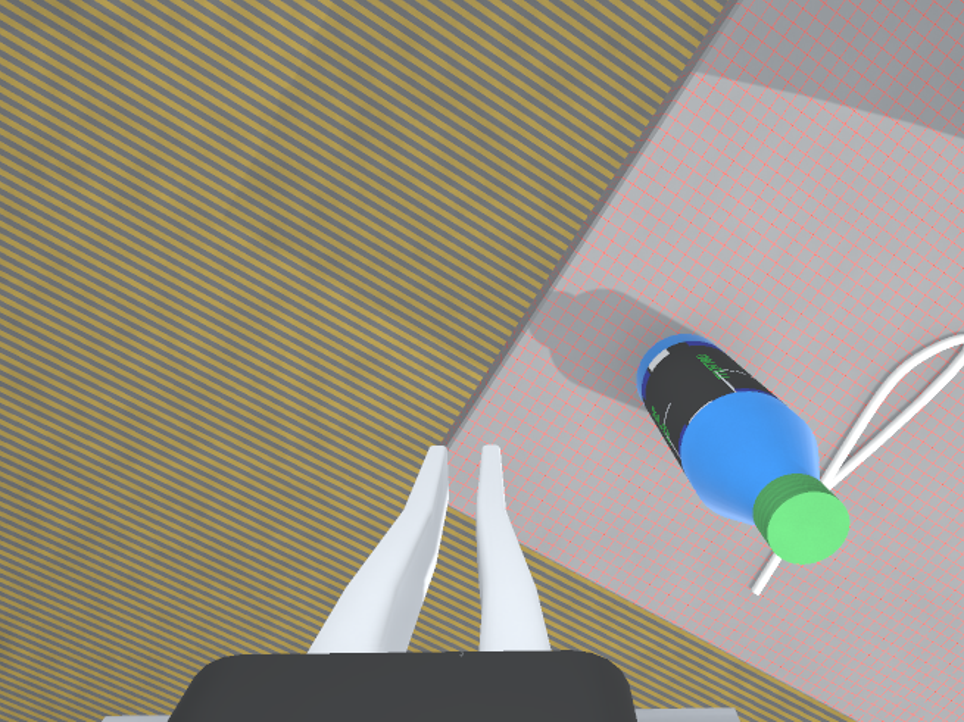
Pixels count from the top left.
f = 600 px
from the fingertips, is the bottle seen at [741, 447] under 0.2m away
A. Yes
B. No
A.
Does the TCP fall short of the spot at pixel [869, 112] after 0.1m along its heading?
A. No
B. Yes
B.
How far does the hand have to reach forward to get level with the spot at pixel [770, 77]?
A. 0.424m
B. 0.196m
B.
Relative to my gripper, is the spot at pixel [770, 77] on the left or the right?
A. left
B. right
B.
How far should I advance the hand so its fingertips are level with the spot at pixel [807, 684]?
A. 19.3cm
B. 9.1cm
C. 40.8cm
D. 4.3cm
A.
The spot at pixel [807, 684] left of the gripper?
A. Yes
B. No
B.
